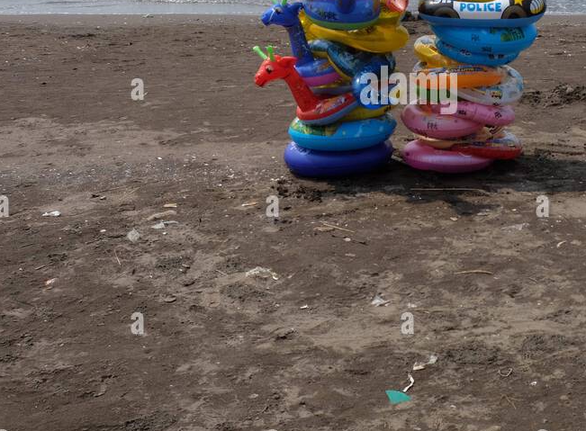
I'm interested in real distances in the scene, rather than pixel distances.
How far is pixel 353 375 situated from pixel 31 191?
12.9ft

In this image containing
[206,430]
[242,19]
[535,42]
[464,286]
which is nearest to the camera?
[206,430]

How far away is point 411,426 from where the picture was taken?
454 cm

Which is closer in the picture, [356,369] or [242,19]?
[356,369]

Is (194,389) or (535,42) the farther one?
(535,42)

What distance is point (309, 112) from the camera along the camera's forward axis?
7.67 meters

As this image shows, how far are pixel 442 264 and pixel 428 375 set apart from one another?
1355 millimetres

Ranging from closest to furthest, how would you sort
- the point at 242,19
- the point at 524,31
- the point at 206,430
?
1. the point at 206,430
2. the point at 524,31
3. the point at 242,19

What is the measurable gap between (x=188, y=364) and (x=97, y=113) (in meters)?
5.38

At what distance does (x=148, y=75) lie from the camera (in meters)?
11.7

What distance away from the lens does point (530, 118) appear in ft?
30.3

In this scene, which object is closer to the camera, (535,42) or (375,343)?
(375,343)

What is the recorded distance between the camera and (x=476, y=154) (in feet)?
25.2

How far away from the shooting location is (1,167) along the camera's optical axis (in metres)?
8.55

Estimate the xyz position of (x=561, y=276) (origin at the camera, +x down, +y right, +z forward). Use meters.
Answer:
(0.40, 1.71, 5.92)

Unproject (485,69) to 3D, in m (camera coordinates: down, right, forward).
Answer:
(-1.19, 1.58, 7.56)

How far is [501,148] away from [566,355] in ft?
9.84

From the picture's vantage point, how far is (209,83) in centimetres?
1120

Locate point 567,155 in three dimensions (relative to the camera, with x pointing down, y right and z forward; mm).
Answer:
(-523, 2423, 8110)

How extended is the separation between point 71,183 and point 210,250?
198cm

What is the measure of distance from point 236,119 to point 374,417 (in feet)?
18.0

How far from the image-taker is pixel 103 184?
798cm

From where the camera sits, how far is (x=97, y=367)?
530 cm
